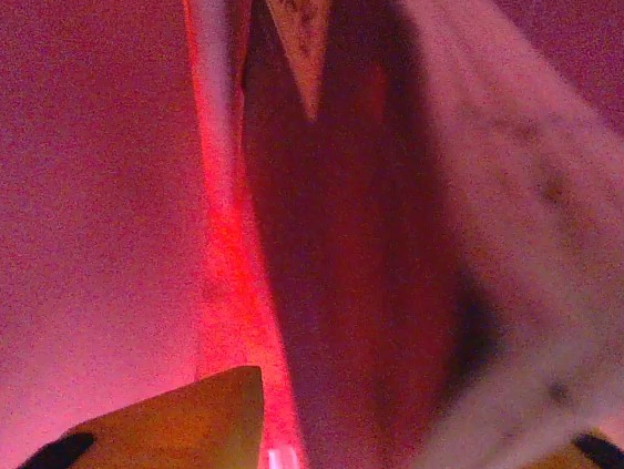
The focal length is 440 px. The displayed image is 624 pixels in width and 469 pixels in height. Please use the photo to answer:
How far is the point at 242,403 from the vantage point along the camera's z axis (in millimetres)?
76

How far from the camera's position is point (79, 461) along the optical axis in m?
0.058

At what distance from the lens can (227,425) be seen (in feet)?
0.225

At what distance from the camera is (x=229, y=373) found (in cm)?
8.6

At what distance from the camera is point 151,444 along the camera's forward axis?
6.2 cm

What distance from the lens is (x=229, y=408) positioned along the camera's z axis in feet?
0.239

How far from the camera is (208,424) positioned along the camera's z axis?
6.9 centimetres
